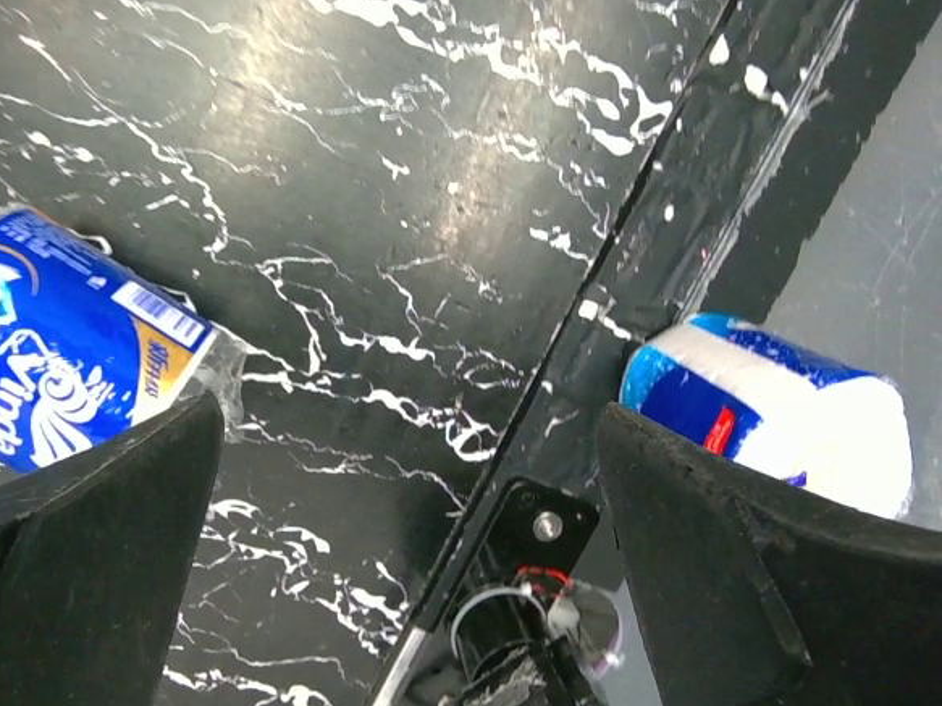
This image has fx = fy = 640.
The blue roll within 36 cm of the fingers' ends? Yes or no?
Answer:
Yes.
